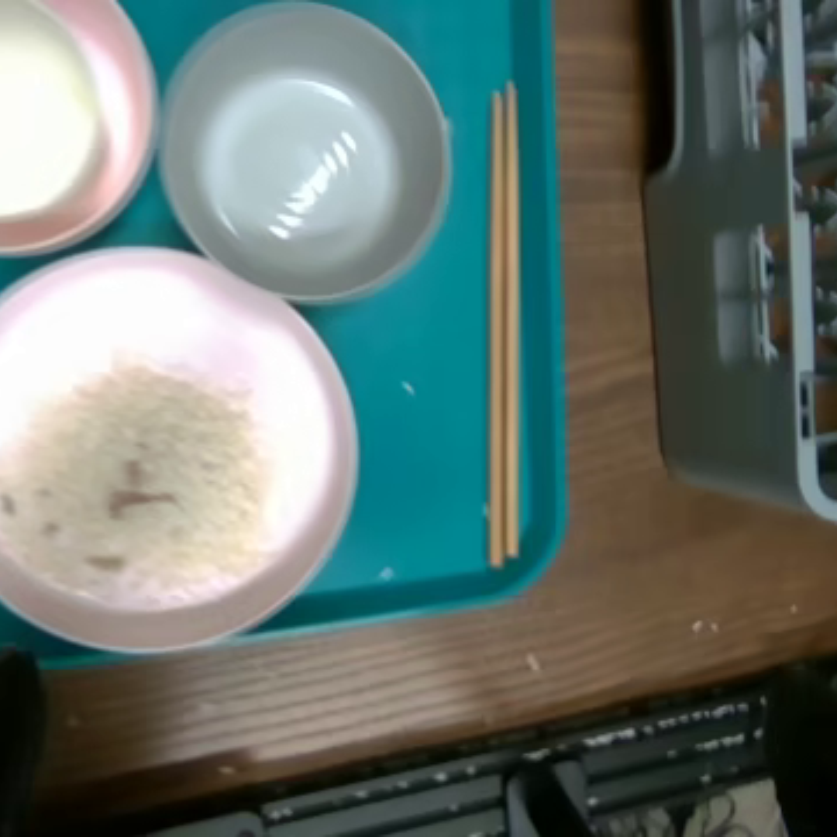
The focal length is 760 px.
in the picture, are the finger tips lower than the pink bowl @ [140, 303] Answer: yes
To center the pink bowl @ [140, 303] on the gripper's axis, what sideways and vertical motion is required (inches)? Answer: left: 4.8 inches / down: 1.2 inches
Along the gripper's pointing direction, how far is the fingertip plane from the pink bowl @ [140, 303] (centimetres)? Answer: 25.7 centimetres
